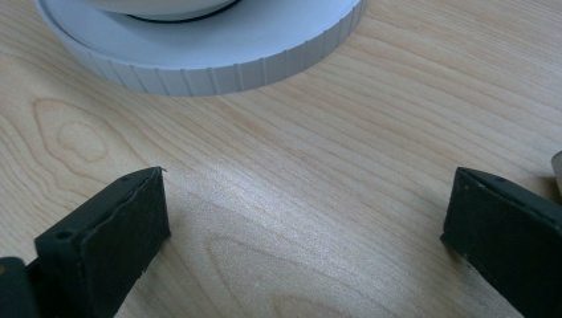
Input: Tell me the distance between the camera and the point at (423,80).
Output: 12.4 centimetres
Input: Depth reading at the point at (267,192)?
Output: 10.1 centimetres
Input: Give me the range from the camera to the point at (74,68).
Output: 12.8 centimetres
